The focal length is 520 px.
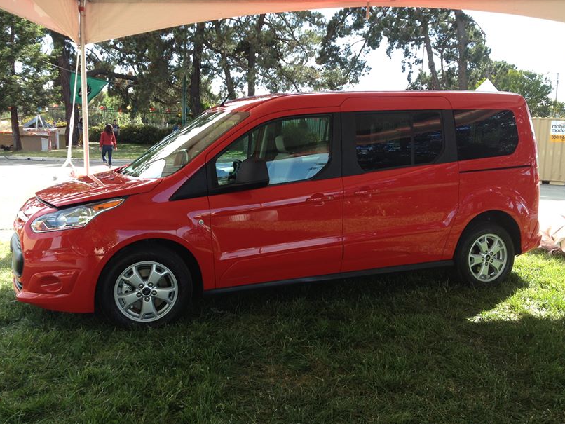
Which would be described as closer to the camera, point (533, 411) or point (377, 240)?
point (533, 411)

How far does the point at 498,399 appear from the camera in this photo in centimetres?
308

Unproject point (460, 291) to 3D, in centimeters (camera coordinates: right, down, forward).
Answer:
(171, 77, 499)

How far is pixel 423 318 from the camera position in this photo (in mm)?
4253

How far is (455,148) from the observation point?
4887mm

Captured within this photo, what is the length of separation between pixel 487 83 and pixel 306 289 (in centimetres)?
904

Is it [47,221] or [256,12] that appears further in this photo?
[256,12]

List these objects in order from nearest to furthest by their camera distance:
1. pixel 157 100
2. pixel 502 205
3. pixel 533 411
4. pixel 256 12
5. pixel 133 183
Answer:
pixel 533 411 → pixel 133 183 → pixel 502 205 → pixel 256 12 → pixel 157 100

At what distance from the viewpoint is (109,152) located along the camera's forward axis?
1972cm

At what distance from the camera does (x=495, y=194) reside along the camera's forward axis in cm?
501

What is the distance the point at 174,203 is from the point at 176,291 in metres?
0.69

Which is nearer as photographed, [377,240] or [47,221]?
[47,221]

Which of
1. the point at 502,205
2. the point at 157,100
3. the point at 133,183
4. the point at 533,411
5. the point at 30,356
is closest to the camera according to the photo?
the point at 533,411

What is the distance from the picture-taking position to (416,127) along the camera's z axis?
4786 mm

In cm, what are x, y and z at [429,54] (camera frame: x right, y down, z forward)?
(1038, -1116, 3635)

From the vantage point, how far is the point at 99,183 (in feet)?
14.6

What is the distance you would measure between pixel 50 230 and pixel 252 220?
1.51m

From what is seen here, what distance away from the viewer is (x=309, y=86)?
3185cm

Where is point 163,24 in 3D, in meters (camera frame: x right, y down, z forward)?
(-1.57, -2.48, 6.80)

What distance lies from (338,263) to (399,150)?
117 centimetres

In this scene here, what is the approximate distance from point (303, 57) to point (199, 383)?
31.9 m

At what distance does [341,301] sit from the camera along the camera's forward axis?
15.3 ft

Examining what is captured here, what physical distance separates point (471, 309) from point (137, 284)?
2841mm
